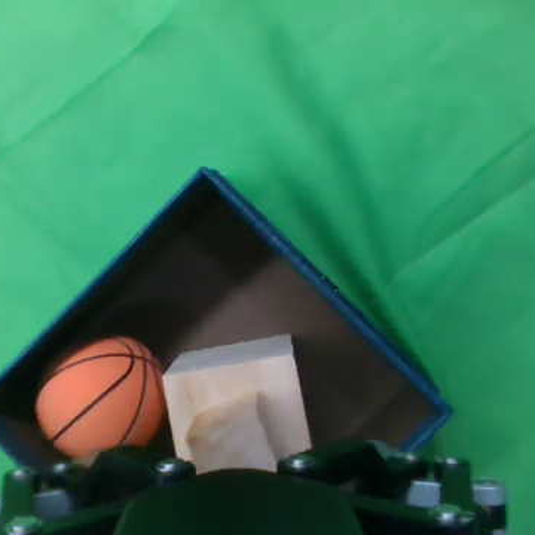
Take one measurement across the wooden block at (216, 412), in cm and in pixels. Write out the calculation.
Physical size: about 5.7 cm
Edges: (169, 421), (301, 398)
Size in pixels = sqrt((301 - 169)^2 + (421 - 398)^2) = 134 px
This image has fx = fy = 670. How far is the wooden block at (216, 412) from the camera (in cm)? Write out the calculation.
Depth = focal length * physical size / size in pixels = 670 * 5.7 / 134 = 28.5 cm
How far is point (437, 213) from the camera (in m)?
0.348
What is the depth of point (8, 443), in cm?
28.8
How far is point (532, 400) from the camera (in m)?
0.349
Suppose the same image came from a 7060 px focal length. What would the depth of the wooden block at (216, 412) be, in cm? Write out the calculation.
Depth = focal length * physical size / size in pixels = 7060 * 5.7 / 134 = 300.3 cm
